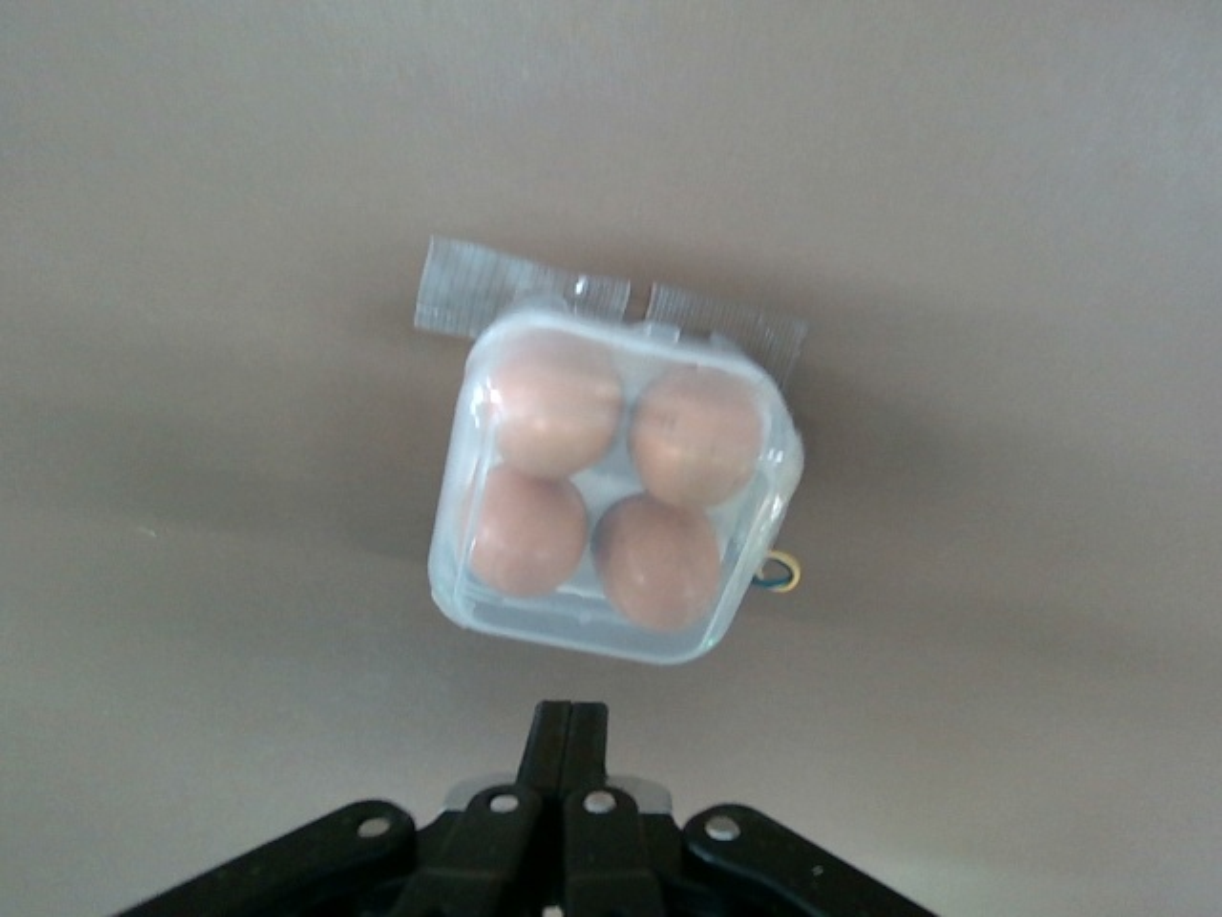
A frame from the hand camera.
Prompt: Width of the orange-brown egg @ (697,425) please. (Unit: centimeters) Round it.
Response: About 4 centimetres.

